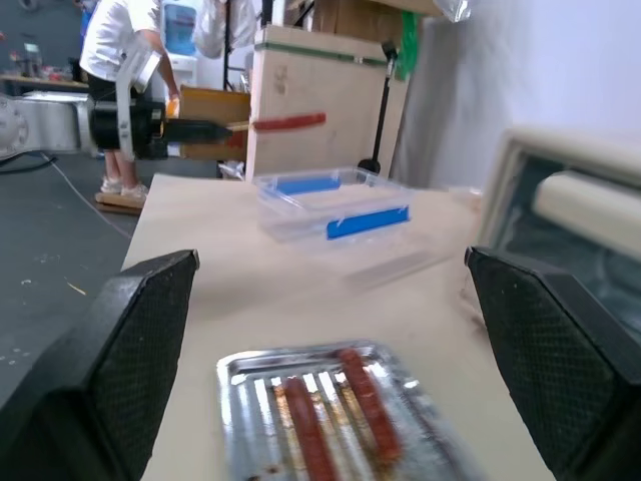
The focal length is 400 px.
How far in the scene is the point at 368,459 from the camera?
0.241 m

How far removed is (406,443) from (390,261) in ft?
0.965

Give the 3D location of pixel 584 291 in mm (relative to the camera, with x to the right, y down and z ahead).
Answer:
(48, 9, 70)

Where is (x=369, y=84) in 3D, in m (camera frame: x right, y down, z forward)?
(0.118, -0.346, 0.884)

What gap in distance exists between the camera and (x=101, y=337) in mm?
61

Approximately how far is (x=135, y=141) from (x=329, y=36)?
604 mm

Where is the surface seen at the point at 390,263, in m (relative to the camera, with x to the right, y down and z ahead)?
(0.096, 0.030, 0.520)

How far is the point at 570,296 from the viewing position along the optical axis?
0.069 meters

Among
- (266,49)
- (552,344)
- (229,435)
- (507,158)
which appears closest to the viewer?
(552,344)

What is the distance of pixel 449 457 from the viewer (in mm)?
248

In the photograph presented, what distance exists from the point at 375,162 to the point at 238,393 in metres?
0.748

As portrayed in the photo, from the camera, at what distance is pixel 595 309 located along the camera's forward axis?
0.216 ft

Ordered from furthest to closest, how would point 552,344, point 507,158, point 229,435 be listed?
point 507,158 > point 229,435 > point 552,344

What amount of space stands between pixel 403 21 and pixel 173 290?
0.945 meters

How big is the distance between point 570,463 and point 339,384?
9.44 inches

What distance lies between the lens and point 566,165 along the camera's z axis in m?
0.302

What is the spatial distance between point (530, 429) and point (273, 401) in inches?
8.96

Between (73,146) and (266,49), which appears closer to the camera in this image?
(73,146)

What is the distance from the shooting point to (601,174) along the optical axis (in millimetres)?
280

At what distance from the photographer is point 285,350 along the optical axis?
314mm

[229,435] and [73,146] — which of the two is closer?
[229,435]

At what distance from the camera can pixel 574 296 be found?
6.9 cm

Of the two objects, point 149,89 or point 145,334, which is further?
point 149,89
